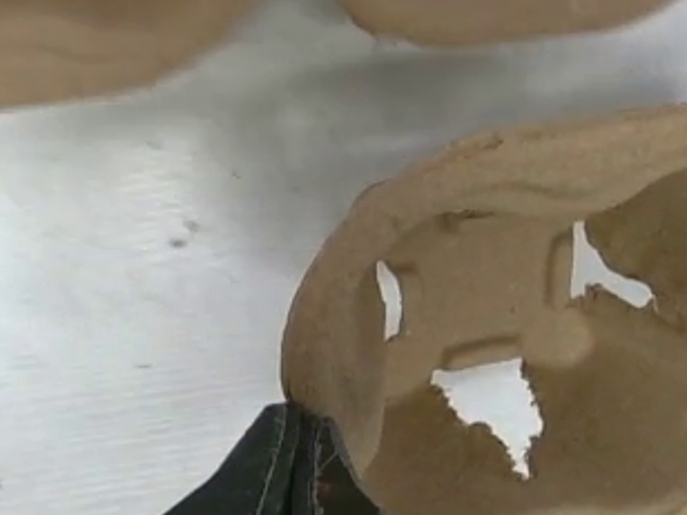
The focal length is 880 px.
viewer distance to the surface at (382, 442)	0.194 metres
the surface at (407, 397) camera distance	0.201 metres
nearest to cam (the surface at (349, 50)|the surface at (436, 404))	the surface at (436, 404)
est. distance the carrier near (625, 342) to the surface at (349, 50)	0.105 metres
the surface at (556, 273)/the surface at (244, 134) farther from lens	the surface at (244, 134)
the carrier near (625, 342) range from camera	0.197 metres
